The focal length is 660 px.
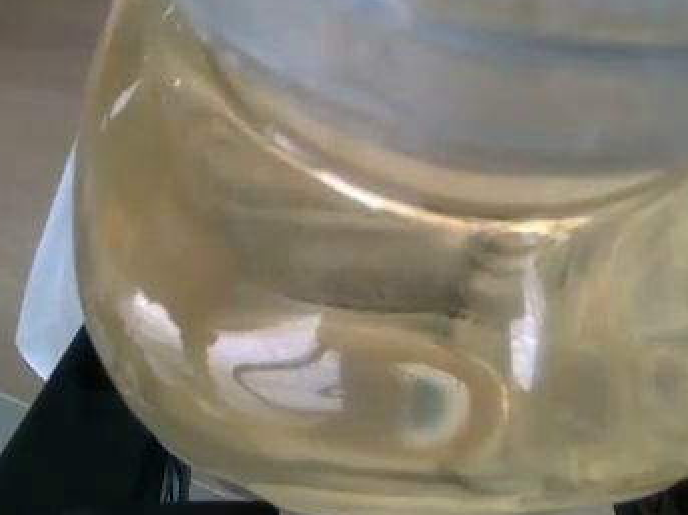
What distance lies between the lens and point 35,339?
1.216ft

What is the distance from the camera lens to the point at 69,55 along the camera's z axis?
663 mm

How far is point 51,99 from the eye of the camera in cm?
63.7

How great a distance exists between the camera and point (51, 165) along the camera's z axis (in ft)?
1.940

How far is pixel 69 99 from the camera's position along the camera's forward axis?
0.628 metres

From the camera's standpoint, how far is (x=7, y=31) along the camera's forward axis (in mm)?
700
